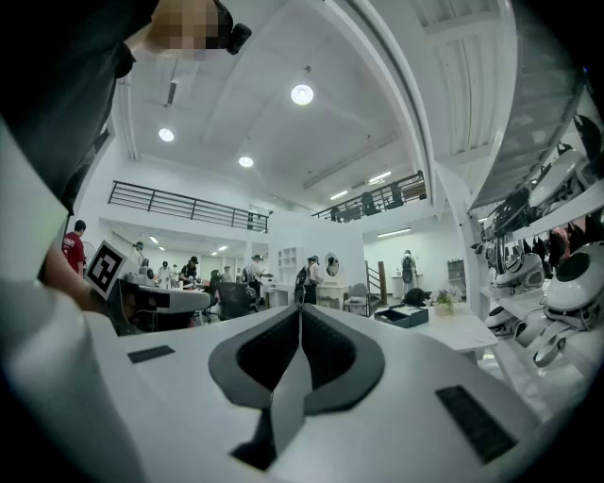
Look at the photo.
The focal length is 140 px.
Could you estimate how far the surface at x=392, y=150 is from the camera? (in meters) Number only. 4.99
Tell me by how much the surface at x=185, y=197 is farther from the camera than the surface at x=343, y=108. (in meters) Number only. 0.79
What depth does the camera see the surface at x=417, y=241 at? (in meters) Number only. 4.16
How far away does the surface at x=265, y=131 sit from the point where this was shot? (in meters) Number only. 4.38
